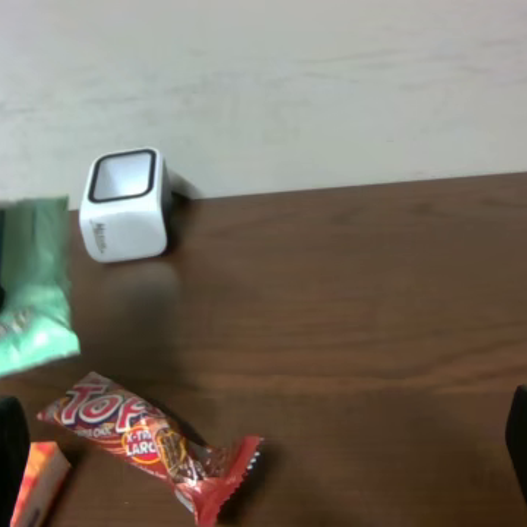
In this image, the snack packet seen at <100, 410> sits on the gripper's left.
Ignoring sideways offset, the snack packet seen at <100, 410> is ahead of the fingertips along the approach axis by 152 millimetres.
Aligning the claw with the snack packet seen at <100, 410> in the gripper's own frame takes 98 millimetres left and 131 millimetres down.
